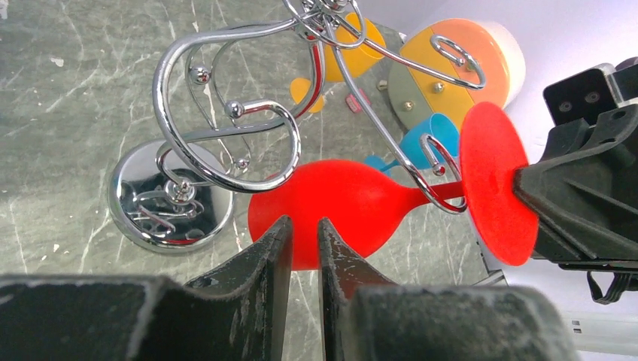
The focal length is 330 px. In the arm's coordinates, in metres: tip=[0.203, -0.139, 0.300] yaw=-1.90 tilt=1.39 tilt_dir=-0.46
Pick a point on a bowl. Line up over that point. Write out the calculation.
Bowl: at (339, 204)
Spot straight below the gripper: (160, 291)
Gap right in the picture ≈ 0.039 m
Gap up in the picture ≈ 0.026 m
Picture right, in the arm's axes = (cos(yaw), sin(yaw)) = (cos(-1.90), sin(-1.90)) = (-0.323, -0.946)
Picture up, in the arm's axes = (-sin(yaw), cos(yaw)) = (0.946, -0.323)
Move = gap right × picture right + gap up × picture up = 0.039 × (-0.323, -0.946) + 0.026 × (0.946, -0.323) = (0.012, -0.045) m
Goal = tip + move = (0.203, -0.139) + (0.012, -0.045) = (0.215, -0.184) m
Length of the move = √(0.012² + (-0.045)²) = 0.047 m
Lined up already (within 0.02 m)? 0.047 ≥ 0.02, so no
